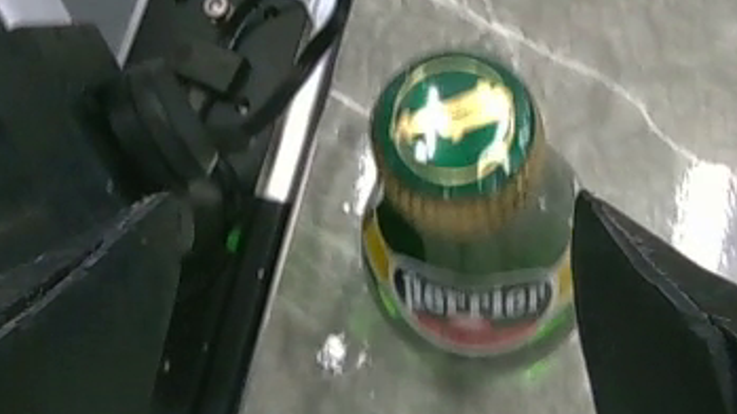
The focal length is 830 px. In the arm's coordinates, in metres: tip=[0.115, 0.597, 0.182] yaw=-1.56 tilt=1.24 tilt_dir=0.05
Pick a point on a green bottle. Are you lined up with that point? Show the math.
Green bottle: at (465, 227)
Spot straight below the gripper: (389, 243)
Error right in the picture ≈ 0.018 m
Error up in the picture ≈ -0.005 m
Picture right, in the arm's axes = (cos(yaw), sin(yaw)) = (cos(-1.56), sin(-1.56)) = (0.011, -1.000)
Picture up, in the arm's axes = (-sin(yaw), cos(yaw)) = (1.000, 0.011)
Move = error right × picture right + error up × picture up = 0.018 × (0.011, -1.000) + (-0.005) × (1.000, 0.011) = (-0.005, -0.018) m
New position = tip + move = (0.115, 0.597) + (-0.005, -0.018) = (0.110, 0.579) m
Distance to move = √((-0.005)² + (-0.018)²) = 0.019 m
Lined up (within 0.02 m)? 0.019 < 0.02, so yes
